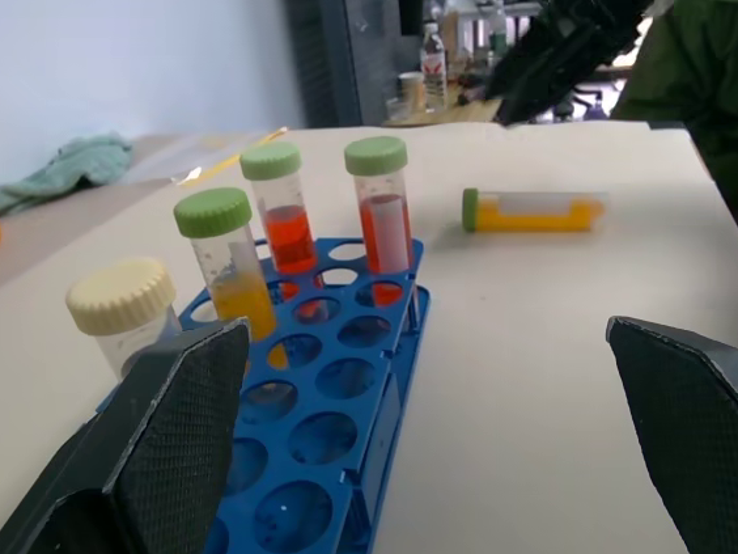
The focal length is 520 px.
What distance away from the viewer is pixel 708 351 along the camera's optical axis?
7.2cm

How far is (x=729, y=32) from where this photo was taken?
32.59 inches

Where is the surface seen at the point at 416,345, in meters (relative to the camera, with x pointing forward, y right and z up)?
(0.311, 0.029, -0.041)

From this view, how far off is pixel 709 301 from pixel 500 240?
0.502 feet

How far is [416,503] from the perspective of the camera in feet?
0.746

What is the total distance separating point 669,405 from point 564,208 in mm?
342

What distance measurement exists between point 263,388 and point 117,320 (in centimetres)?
8.5

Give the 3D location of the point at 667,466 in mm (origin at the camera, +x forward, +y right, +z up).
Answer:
(79, 47, -30)

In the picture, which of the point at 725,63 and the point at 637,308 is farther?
the point at 725,63

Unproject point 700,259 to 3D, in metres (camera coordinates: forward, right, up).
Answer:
(0.351, 0.231, 0.012)

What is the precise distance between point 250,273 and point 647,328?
19.1 centimetres

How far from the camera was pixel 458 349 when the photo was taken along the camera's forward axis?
1.023 ft

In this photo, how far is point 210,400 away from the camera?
0.082 m

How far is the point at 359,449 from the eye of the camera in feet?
0.637

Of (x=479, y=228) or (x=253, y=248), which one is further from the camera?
(x=479, y=228)

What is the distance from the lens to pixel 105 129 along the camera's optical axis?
88.0 centimetres

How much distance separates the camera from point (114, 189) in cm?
70.4

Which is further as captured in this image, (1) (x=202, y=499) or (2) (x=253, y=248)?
(2) (x=253, y=248)

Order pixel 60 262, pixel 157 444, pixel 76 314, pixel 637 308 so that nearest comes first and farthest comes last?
pixel 157 444 → pixel 76 314 → pixel 637 308 → pixel 60 262

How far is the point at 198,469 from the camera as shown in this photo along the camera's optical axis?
0.245ft

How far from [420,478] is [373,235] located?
13.0cm

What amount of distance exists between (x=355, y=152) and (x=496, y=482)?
0.580ft

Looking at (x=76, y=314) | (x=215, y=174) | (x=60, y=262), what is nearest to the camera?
(x=76, y=314)
